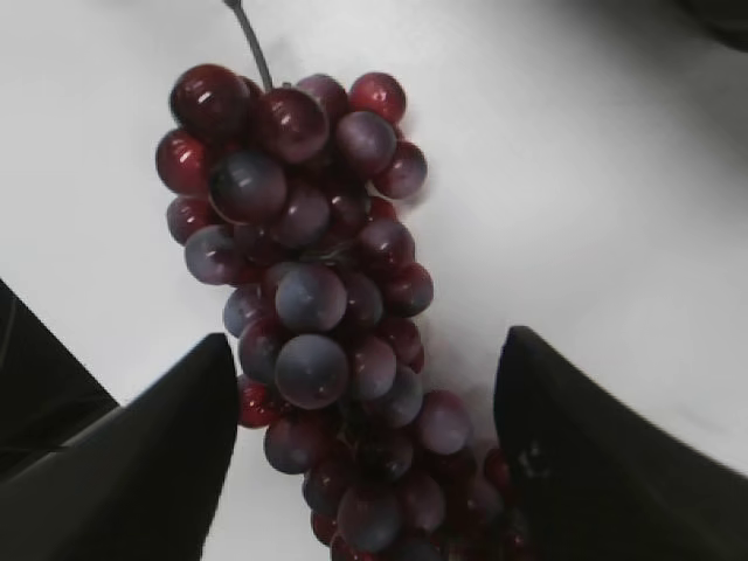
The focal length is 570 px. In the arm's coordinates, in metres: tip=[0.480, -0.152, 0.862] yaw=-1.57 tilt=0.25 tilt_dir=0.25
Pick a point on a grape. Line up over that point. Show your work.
Grape: pixel (248, 181)
Going straight down, the gripper lands at: (372, 366)
Gap right in the image ≈ -0.024 m
Gap up in the image ≈ 0.042 m
Image right, in the arm's axes = (cos(yaw), sin(yaw)) = (cos(-1.57), sin(-1.57)) = (0.001, -1.000)
Image up, in the arm's axes = (-sin(yaw), cos(yaw)) = (1.000, 0.001)
Move = gap right × image right + gap up × image up = -0.024 × (0.001, -1.000) + 0.042 × (1.000, 0.001) = (0.042, 0.024) m
Goal = tip + move = (0.480, -0.152) + (0.042, 0.024) = (0.522, -0.128) m
Length of the move = √(0.042² + 0.024²) = 0.048 m
Lined up already (within 0.02 m)? 0.048 ≥ 0.02, so no
